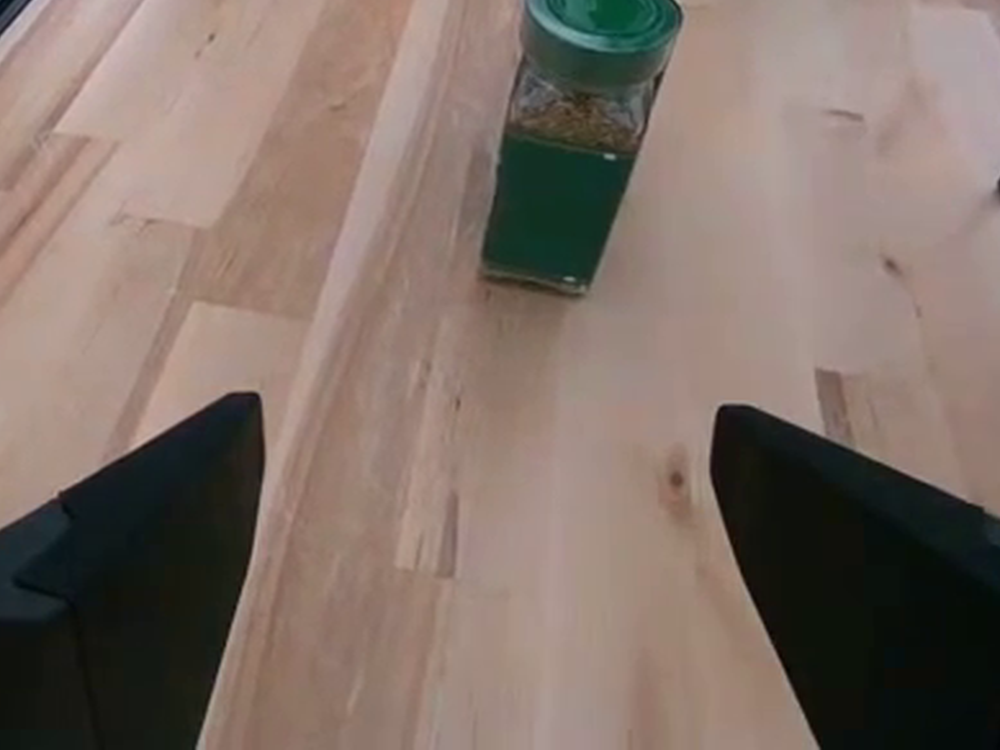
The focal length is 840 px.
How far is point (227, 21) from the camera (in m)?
0.41
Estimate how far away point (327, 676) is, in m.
0.22
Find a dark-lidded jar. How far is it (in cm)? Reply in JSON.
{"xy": [602, 16], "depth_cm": 23.7}
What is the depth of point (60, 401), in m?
0.27
